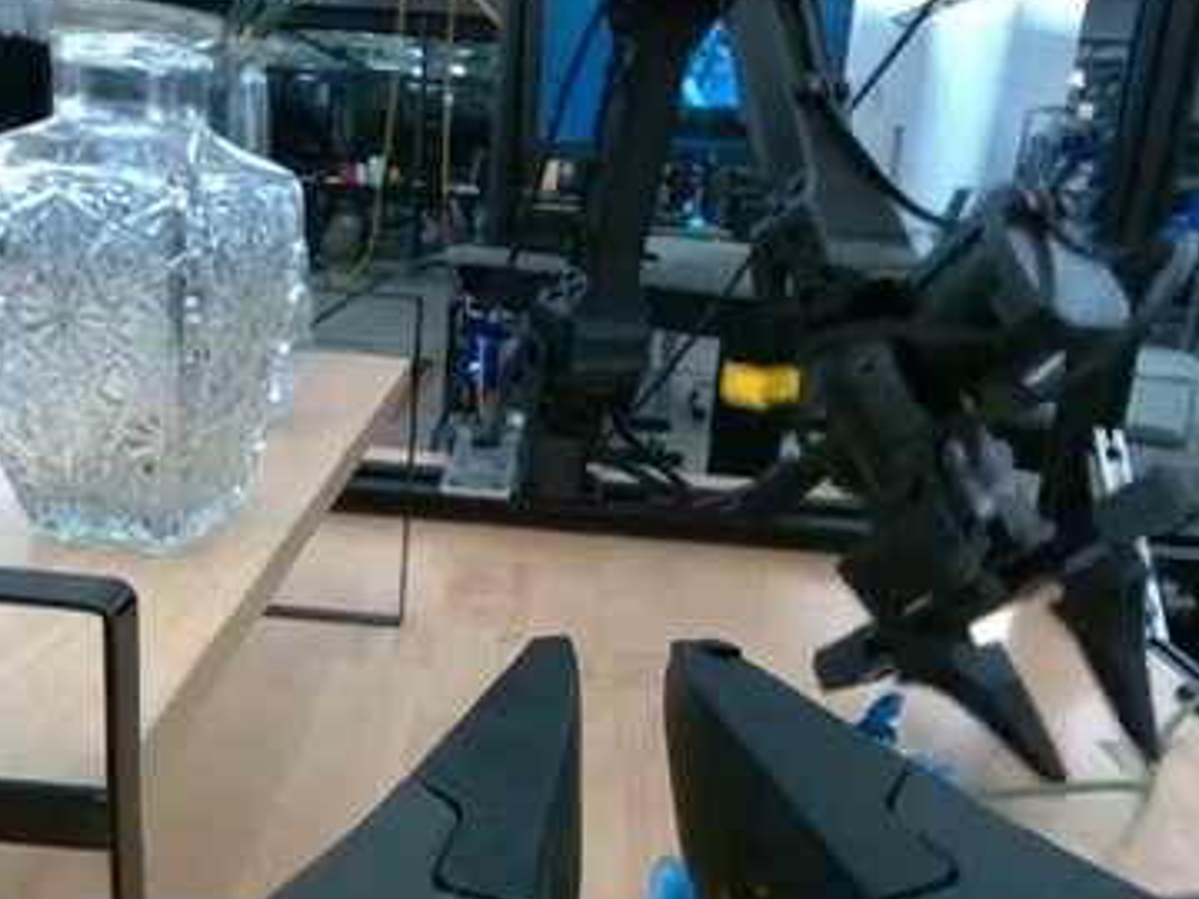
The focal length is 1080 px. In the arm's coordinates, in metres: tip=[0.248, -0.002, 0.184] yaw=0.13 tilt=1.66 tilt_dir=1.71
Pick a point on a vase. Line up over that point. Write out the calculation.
Vase: pixel (118, 221)
Spot straight below the gripper: below the picture
Gap right in the picture ≈ -0.104 m
Gap up in the picture ≈ 0.151 m
Picture right, in the arm's axes = (cos(yaw), sin(yaw)) = (cos(0.13), sin(0.13)) = (0.992, 0.130)
Picture up, in the arm's axes = (-sin(yaw), cos(yaw)) = (-0.130, 0.992)
Move = gap right × picture right + gap up × picture up = -0.104 × (0.992, 0.130) + 0.151 × (-0.130, 0.992) = (-0.123, 0.136) m
Target = tip + move = (0.248, -0.002) + (-0.123, 0.136) = (0.125, 0.134) m
Distance to move = √((-0.123)² + 0.136²) = 0.183 m
Lined up before the move (within 0.02 m)? 0.183 ≥ 0.02, so no
